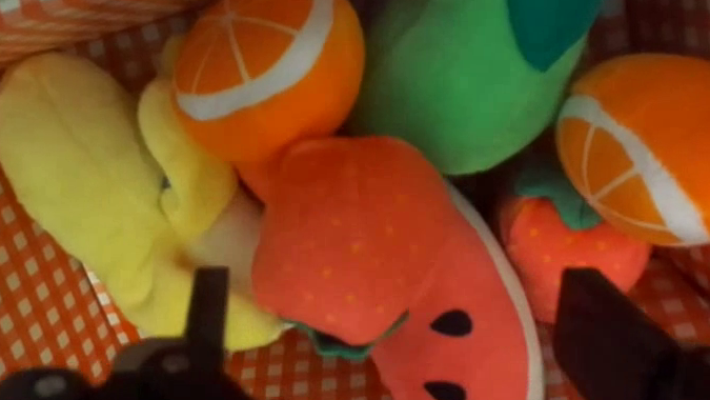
Checking the point at [528, 158] against the point at [112, 346], the farther from the camera turns out to be the point at [112, 346].
The point at [232, 33] sits 20 centimeters from the camera.
Between the point at [293, 378] and the point at [429, 242], the nearer to the camera turns out to be the point at [429, 242].
Measured from the camera, the point at [520, 100] is 21 centimeters away.
